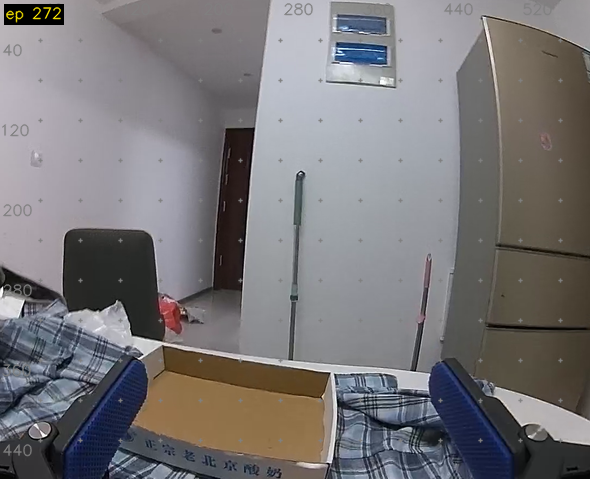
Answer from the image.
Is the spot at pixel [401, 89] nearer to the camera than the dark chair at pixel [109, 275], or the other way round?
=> the dark chair at pixel [109, 275]
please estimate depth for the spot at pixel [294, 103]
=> ~4.9 ft
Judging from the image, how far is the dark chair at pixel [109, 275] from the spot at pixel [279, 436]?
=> ~3.2 ft
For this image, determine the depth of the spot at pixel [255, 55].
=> ~8.9 ft
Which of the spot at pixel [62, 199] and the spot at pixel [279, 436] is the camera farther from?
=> the spot at pixel [62, 199]
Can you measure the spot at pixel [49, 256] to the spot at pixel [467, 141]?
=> ~7.6 ft
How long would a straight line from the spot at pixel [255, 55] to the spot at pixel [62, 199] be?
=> ~6.7 ft
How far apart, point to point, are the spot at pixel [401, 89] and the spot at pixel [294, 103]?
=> ~1.7 ft
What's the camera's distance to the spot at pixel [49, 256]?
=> ~5.4 ft
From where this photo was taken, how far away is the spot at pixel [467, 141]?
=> ~4.1 ft
